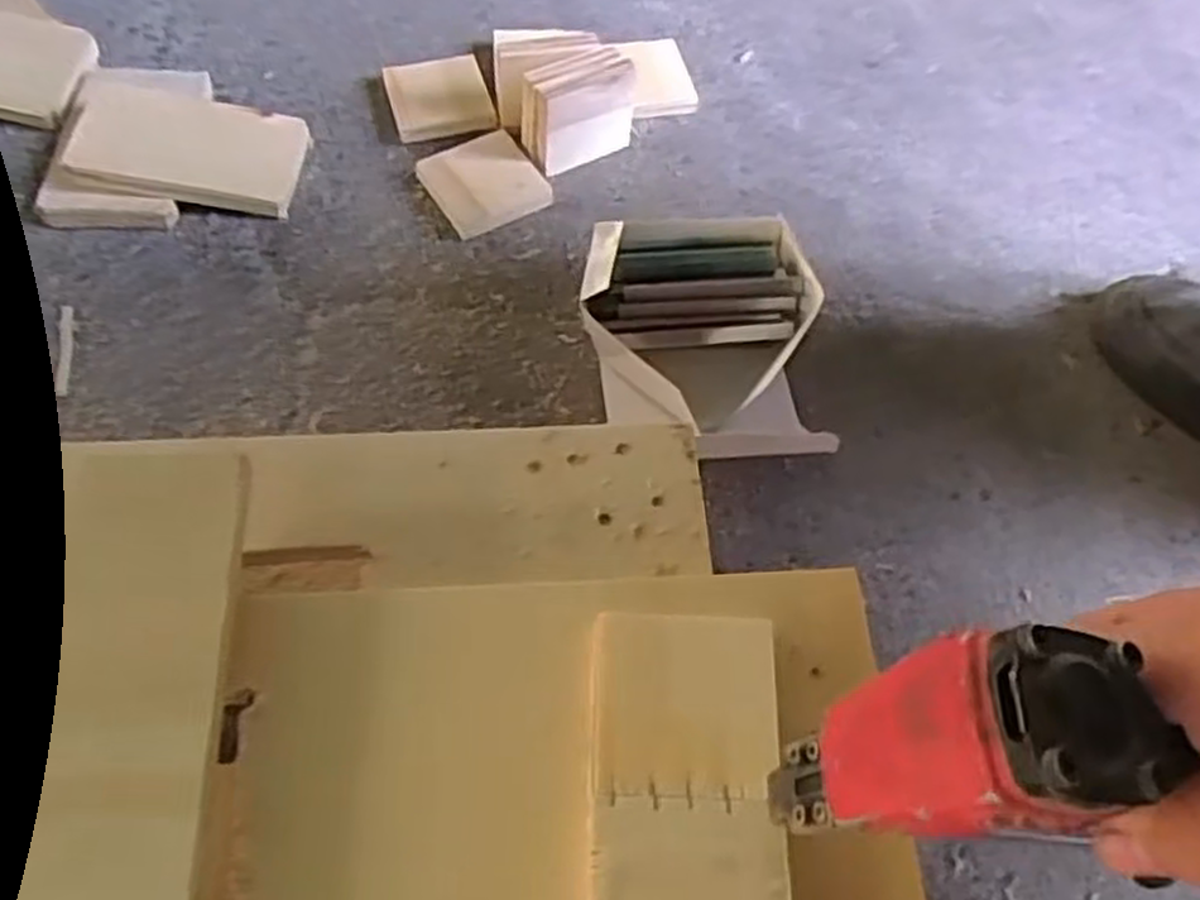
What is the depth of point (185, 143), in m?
0.675
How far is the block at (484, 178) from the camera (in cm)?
70.2
